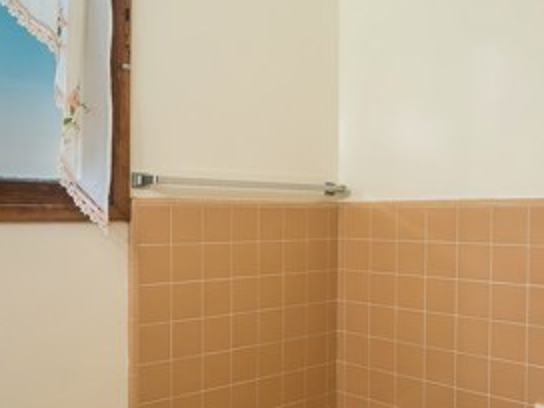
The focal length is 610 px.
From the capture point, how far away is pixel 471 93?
6.32 ft

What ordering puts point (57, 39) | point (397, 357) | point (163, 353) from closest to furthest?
point (57, 39)
point (163, 353)
point (397, 357)

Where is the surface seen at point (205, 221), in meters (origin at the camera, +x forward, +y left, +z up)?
(1.86, 0.21, -0.05)

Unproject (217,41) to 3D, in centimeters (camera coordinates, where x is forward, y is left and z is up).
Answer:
(193, 18, 51)

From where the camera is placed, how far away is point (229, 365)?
6.31 ft

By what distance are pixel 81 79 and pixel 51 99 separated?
0.40 feet

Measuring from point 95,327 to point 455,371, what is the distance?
1112mm

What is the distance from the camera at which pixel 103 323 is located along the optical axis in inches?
65.1

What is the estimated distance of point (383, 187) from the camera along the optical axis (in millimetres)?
2151

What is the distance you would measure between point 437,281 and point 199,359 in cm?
80

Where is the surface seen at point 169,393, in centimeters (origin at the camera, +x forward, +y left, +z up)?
(177, 31, -56)

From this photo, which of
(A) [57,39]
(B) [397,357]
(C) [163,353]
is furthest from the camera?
(B) [397,357]

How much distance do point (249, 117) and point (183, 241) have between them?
49 cm

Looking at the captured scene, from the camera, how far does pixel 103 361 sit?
5.42 feet

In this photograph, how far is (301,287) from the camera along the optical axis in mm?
2141

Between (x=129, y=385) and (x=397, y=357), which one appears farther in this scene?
(x=397, y=357)

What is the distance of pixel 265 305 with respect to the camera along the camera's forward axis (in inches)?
79.9

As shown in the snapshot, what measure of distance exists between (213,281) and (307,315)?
1.47 ft

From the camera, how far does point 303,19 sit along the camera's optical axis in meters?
2.19

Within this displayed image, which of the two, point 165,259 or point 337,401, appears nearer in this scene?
point 165,259

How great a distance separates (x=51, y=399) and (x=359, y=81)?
1473 mm

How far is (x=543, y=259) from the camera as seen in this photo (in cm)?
175

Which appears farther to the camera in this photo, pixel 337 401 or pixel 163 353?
pixel 337 401
